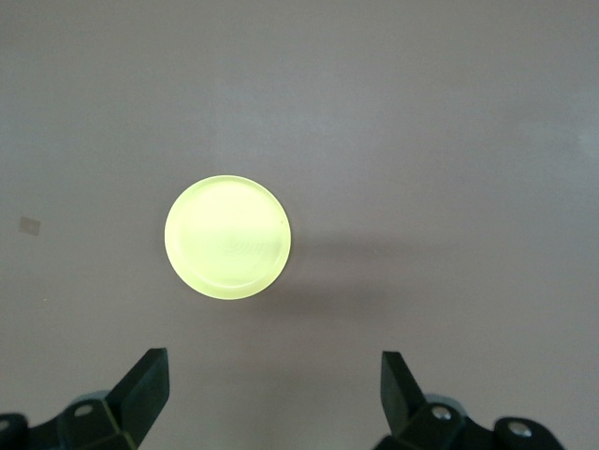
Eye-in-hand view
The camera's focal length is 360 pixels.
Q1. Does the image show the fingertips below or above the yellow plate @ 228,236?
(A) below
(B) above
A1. (A) below

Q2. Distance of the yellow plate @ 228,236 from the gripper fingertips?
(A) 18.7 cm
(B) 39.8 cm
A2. (B) 39.8 cm

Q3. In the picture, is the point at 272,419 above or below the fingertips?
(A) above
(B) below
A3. (B) below

